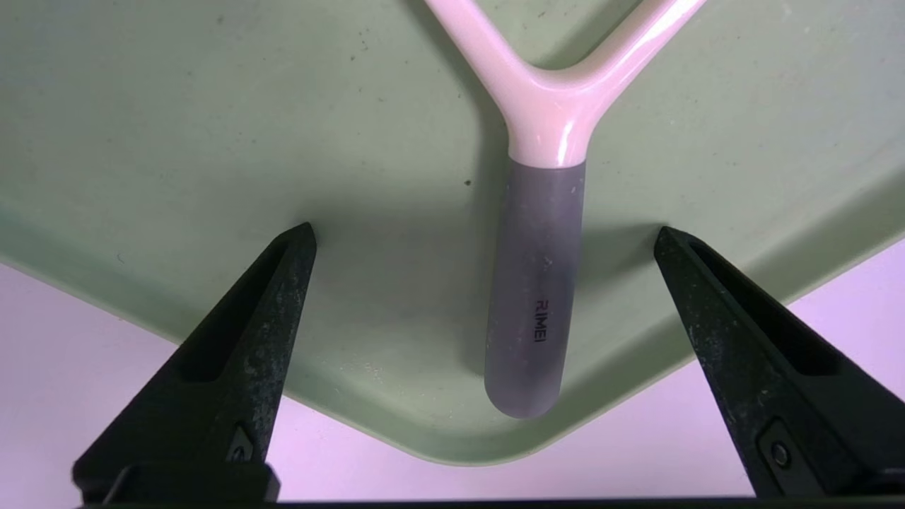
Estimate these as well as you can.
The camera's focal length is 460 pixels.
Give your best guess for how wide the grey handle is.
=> 2.0 cm
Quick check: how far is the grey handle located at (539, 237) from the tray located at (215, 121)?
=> 7.8 cm
